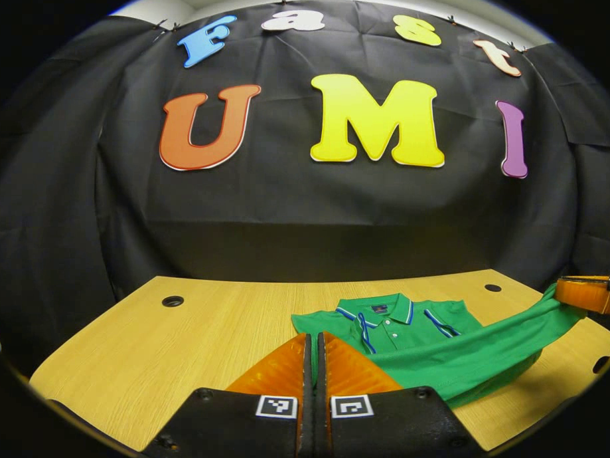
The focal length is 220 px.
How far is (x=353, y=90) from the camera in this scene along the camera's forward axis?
45.7 cm

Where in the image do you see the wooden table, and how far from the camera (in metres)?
(160,351), 0.238 metres

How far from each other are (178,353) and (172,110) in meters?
0.72

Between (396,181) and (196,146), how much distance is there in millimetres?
546

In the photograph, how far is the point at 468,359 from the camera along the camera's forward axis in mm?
181

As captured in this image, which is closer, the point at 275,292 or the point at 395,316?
the point at 395,316

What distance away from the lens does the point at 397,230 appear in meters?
0.51

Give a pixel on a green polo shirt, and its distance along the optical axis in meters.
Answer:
(419, 338), 0.285 meters

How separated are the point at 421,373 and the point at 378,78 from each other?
0.76 meters

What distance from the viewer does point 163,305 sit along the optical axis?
1.265 ft

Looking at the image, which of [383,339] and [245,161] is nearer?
[383,339]

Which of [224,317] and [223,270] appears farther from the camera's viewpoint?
[223,270]

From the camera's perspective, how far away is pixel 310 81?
466 mm

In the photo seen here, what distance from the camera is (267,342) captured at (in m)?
0.31

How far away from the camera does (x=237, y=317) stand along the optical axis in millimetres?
379

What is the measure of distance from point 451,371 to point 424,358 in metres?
0.05

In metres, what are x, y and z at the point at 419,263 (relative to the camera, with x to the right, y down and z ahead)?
(0.323, 0.110, 0.533)

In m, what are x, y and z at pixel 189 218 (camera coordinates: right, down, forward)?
(-0.312, -0.034, 0.513)

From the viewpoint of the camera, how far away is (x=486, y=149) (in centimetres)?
42.2
